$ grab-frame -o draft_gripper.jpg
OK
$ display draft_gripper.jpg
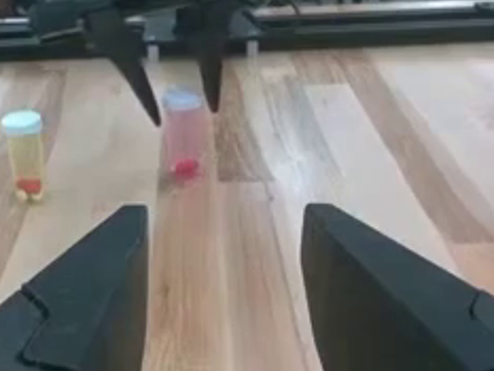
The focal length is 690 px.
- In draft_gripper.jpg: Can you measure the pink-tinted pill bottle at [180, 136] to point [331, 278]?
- 39.8 cm
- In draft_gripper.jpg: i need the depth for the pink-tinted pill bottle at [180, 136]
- 48.5 cm
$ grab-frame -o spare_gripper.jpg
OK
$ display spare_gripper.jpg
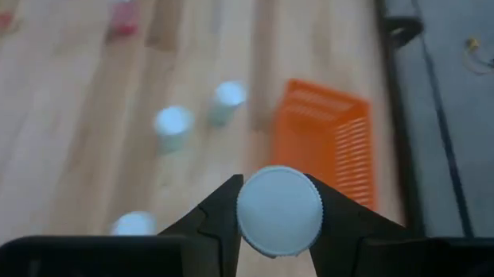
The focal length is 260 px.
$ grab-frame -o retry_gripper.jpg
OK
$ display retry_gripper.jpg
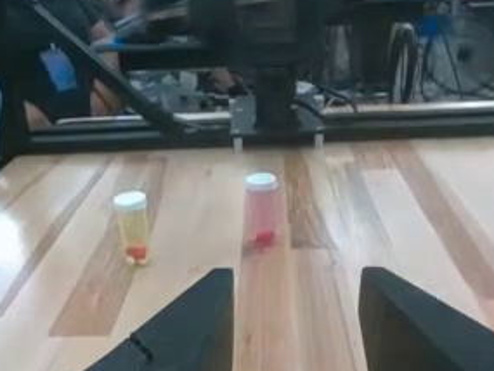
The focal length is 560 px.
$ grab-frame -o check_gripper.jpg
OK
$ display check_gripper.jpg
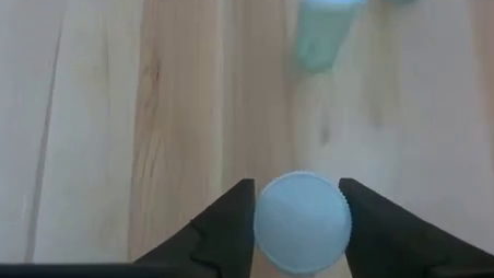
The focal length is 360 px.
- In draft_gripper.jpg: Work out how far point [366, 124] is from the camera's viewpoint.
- 58.4 cm
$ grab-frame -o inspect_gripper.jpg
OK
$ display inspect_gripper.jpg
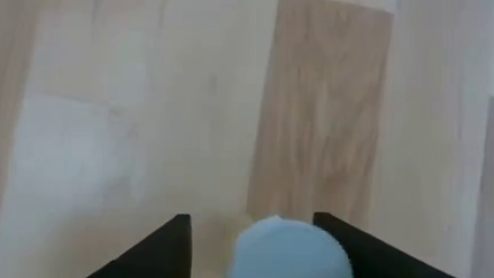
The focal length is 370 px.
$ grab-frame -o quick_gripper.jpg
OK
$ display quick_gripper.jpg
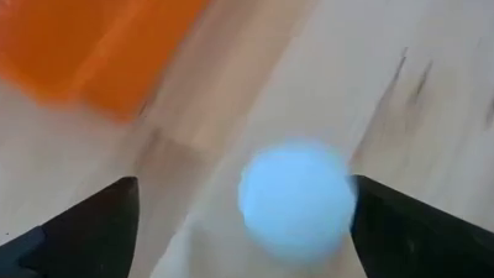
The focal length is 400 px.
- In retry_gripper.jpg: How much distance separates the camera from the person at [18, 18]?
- 70.5 cm
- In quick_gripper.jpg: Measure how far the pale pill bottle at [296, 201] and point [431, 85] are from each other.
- 10.4 cm
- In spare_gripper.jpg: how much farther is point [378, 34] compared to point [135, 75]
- 16.1 cm
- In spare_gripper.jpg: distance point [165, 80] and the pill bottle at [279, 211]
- 26.0 cm
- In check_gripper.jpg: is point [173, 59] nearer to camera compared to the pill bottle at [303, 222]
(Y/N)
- N
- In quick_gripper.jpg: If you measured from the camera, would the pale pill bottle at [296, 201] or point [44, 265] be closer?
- point [44, 265]
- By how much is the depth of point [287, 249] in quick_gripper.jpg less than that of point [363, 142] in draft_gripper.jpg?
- 46.5 cm
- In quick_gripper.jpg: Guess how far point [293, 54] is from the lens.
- 17.1 cm
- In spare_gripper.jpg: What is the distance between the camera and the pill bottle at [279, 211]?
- 7.9 cm
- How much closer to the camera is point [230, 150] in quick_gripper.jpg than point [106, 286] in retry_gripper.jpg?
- 29.4 cm
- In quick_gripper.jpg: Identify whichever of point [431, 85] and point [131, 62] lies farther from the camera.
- point [431, 85]
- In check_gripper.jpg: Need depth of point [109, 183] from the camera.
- 17.6 cm
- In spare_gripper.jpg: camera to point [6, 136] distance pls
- 23.3 cm
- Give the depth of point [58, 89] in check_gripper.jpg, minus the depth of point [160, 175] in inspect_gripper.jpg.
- 5.3 cm
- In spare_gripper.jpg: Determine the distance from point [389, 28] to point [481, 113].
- 19.3 cm
